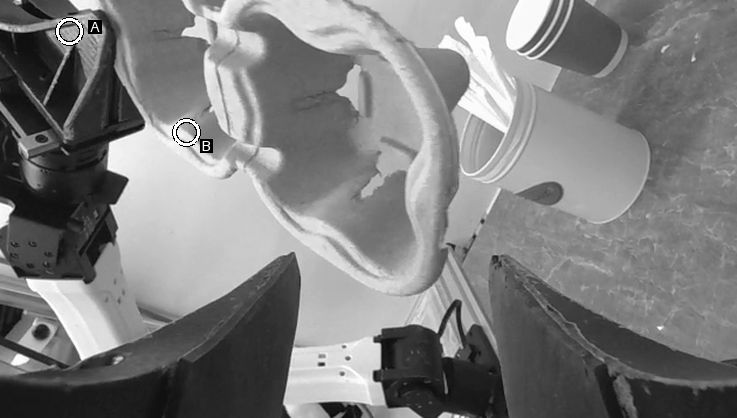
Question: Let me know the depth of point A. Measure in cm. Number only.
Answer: 26.8

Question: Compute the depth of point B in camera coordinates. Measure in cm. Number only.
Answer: 25.4

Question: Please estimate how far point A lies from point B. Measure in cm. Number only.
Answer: 8.6

